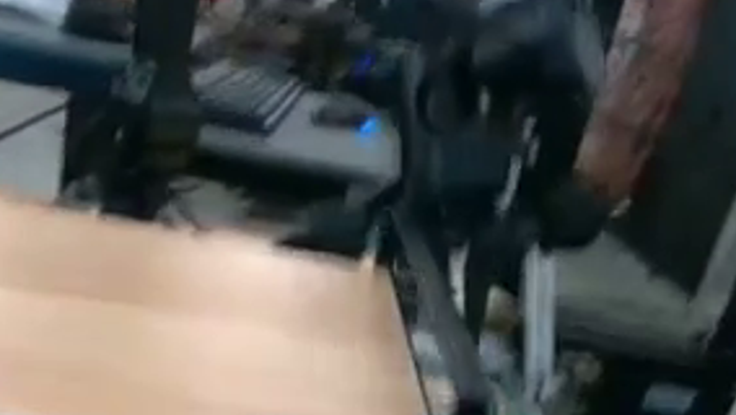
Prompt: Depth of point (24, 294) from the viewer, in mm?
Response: 299 millimetres

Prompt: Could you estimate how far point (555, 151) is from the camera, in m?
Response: 0.537 metres

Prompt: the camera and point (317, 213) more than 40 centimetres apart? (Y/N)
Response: Y

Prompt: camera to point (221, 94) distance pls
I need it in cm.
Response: 116.5 centimetres

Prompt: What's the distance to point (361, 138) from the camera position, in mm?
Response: 1269 millimetres

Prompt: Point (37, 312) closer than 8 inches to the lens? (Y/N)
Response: N

